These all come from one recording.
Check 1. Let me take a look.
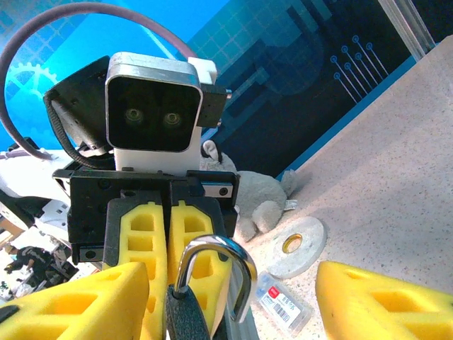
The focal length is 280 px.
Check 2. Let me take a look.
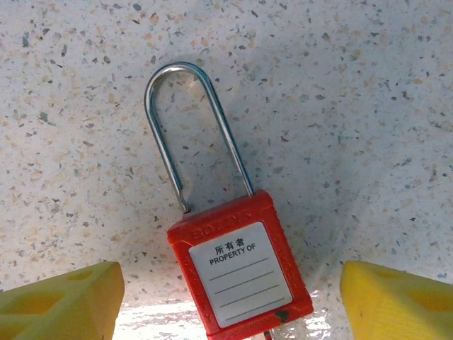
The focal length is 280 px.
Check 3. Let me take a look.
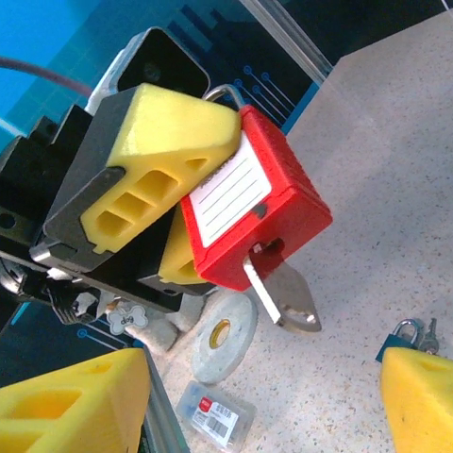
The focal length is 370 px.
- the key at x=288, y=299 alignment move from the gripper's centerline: Right by 0.6 cm; up by 1.5 cm.
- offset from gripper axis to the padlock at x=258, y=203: Left by 0.2 cm; up by 3.5 cm.
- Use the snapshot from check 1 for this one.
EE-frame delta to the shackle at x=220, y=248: Left by 0.4 cm; up by 1.3 cm; back by 0.1 cm.
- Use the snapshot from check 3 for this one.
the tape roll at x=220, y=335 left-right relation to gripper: Left.
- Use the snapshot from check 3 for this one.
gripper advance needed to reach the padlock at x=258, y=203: 2.2 cm.
